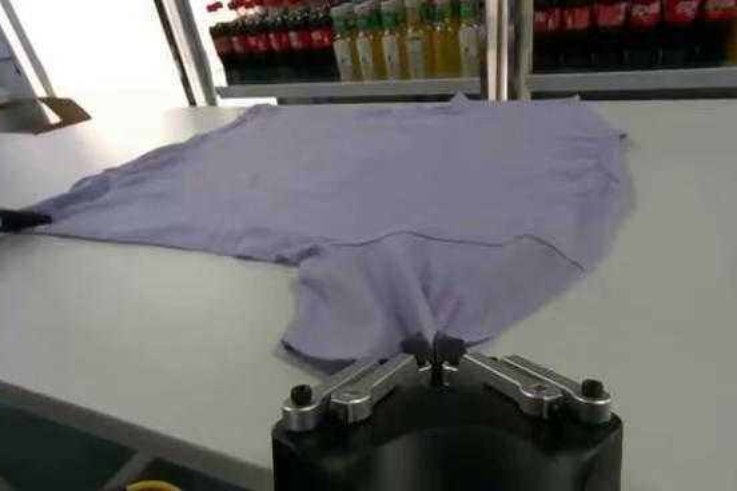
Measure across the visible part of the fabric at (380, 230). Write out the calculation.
Real size ≈ 46.0 cm
Edge pixels: (85, 238), (616, 224)
Size in the image = √((616 - 85)² + (238 - 224)²) = 531 px
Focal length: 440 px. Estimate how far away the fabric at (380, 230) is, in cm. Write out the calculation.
Distance = focal length · real size / size in the image = 440 · 46.0 / 531 = 38.1 cm
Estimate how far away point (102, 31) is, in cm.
224.0
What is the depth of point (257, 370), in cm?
24.2
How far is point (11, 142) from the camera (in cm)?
74.4
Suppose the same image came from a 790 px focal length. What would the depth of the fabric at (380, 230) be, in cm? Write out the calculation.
Distance = focal length · real size / size in the image = 790 · 46.0 / 531 = 68.4 cm
